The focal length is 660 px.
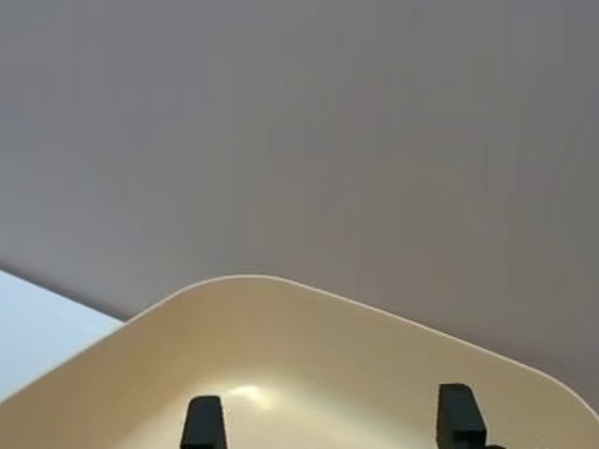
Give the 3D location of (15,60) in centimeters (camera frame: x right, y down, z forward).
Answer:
(-17.6, -10.1, 41.9)

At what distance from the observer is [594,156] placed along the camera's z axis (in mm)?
244

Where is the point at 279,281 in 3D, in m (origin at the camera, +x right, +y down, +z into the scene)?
(-0.011, 0.032, 0.370)

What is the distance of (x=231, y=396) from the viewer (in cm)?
39.6

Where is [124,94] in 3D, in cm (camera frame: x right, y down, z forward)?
(-9.8, -7.3, 37.8)

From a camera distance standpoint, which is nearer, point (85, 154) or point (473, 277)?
point (473, 277)

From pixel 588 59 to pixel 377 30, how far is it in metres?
0.083

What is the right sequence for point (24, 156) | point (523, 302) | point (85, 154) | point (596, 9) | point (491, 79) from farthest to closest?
1. point (24, 156)
2. point (85, 154)
3. point (523, 302)
4. point (491, 79)
5. point (596, 9)

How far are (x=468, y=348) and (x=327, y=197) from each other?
0.329 ft

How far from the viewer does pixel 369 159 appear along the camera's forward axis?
0.996ft

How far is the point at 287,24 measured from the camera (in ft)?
0.968

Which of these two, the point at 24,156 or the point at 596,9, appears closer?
the point at 596,9

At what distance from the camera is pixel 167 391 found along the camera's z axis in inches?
14.68

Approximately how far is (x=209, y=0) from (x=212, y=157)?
83mm

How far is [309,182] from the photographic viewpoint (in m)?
0.331

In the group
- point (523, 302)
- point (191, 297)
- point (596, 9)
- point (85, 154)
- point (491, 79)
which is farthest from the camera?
point (85, 154)

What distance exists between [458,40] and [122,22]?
0.185m

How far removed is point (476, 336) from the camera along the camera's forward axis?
31.5 cm

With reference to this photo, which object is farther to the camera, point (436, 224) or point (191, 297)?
point (191, 297)

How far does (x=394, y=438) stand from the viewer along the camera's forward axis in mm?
355

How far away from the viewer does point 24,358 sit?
1.483 ft

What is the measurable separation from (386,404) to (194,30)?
0.218 m

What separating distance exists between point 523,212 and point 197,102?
175mm
